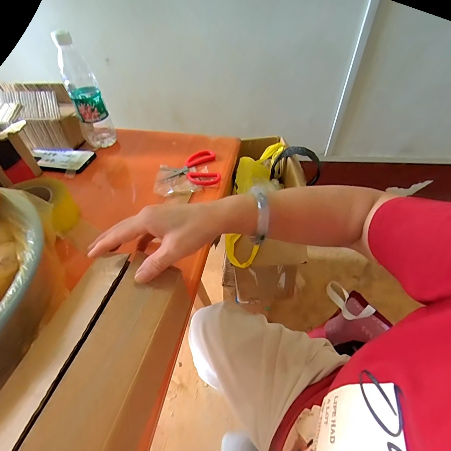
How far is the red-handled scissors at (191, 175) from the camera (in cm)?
54.2
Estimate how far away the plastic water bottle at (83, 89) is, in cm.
56.9
